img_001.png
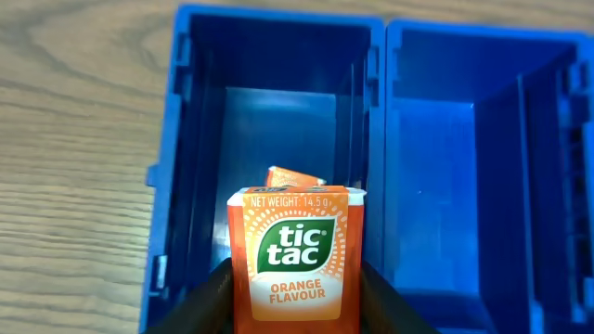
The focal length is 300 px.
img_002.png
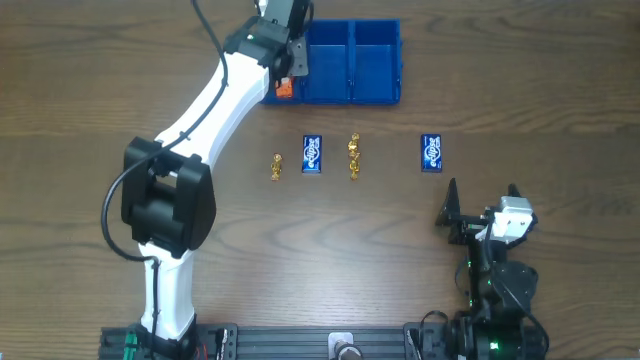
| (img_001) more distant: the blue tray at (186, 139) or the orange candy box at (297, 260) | blue tray |
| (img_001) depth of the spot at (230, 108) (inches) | 8.4 |
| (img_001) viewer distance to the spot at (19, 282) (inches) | 7.8 |
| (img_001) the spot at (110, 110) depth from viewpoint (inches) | 8.6 |
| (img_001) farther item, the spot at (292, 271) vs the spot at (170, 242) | spot at (170, 242) |
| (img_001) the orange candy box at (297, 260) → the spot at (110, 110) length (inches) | 8.1 |
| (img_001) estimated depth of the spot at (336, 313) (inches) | 2.7 |
